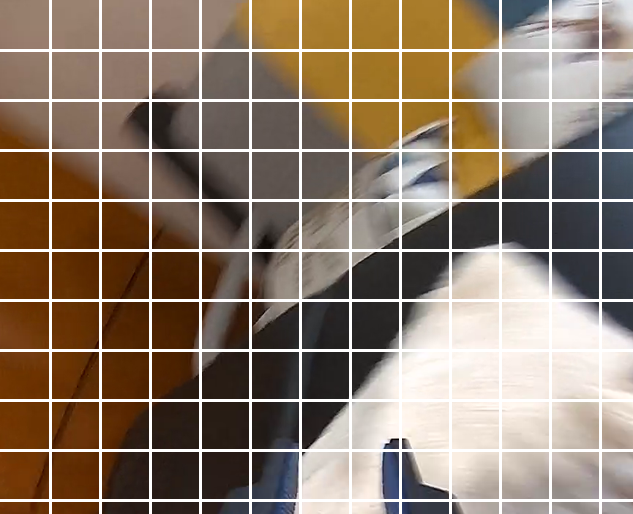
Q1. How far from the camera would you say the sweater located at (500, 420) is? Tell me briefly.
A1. I'd say 22.1 cm.

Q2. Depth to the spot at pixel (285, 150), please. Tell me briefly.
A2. It's about 107.9 cm away.

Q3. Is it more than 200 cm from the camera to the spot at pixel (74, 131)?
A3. No.

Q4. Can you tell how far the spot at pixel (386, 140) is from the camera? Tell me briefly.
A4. 96.4 cm from the camera.

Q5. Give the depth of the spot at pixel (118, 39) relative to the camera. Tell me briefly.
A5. I'd say 123.5 cm.

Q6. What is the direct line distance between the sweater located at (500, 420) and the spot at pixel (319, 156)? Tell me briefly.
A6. Straight line: 89.8 cm.

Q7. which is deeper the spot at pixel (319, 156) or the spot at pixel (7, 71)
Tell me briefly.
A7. The spot at pixel (7, 71) is the more distant one.

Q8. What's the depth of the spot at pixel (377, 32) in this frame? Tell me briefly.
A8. 82.2 cm or so.

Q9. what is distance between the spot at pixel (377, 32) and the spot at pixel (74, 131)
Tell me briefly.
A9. Somewhere around 124.5 cm.

